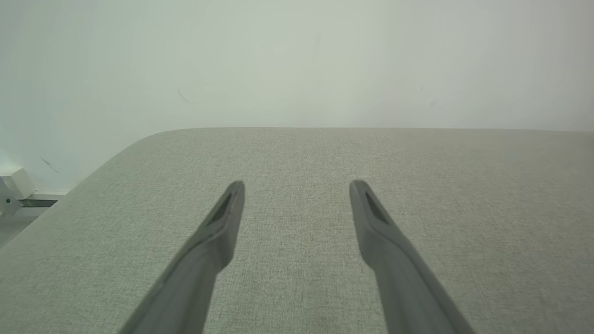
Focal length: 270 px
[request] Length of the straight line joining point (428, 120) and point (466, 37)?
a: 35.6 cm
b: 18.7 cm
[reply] b: 18.7 cm
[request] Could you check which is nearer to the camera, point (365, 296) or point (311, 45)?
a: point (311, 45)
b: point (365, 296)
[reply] b: point (365, 296)
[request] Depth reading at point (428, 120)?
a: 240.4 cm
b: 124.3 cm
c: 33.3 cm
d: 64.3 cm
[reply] d: 64.3 cm
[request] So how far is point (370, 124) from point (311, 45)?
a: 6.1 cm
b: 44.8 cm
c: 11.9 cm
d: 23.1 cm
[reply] d: 23.1 cm
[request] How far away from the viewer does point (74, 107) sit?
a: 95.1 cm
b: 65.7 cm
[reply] b: 65.7 cm
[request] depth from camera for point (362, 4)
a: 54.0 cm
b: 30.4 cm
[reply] a: 54.0 cm
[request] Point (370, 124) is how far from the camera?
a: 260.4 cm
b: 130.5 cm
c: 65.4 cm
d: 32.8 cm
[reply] c: 65.4 cm
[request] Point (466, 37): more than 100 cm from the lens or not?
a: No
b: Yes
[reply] a: No
